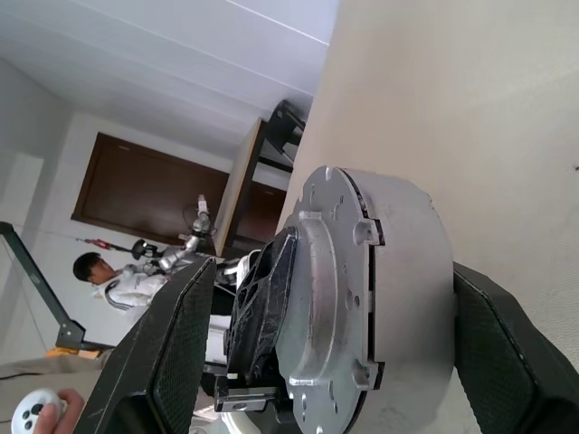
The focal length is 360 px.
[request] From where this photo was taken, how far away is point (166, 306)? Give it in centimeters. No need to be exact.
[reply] Approx. 8 cm.
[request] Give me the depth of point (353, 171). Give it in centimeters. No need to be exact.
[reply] Approx. 10 cm.
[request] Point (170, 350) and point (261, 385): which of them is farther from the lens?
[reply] Point (261, 385).
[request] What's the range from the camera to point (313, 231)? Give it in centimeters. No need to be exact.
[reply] Approx. 11 cm.
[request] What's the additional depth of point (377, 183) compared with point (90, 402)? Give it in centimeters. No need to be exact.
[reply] Approx. 4 cm.
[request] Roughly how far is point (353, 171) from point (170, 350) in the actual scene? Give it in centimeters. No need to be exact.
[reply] Approx. 7 cm.
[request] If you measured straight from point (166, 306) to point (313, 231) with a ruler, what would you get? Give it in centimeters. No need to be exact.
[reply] Approx. 5 cm.
